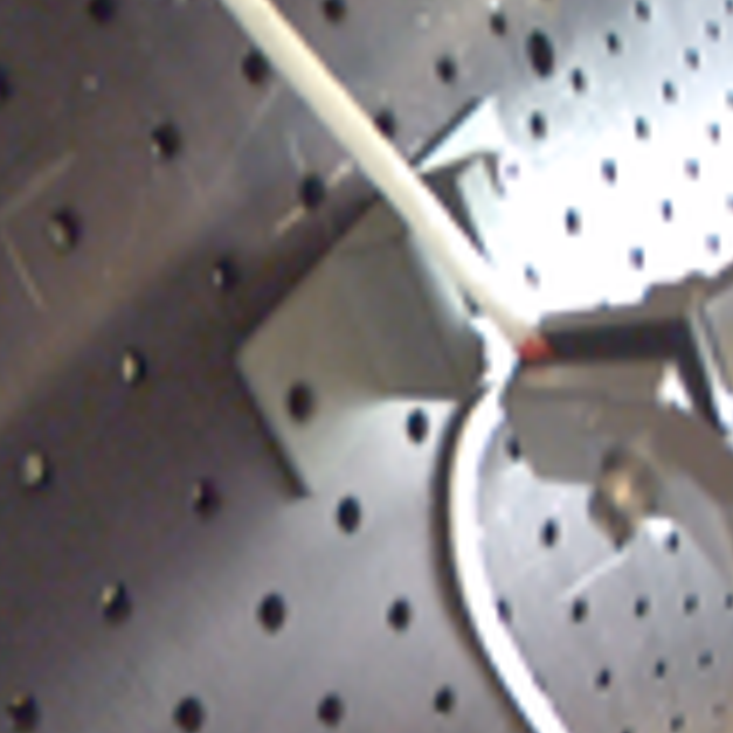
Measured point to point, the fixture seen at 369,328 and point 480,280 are 3 cm apart.
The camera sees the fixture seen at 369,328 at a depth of 16 cm.
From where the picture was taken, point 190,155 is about 14 cm away.
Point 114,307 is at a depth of 13 cm.
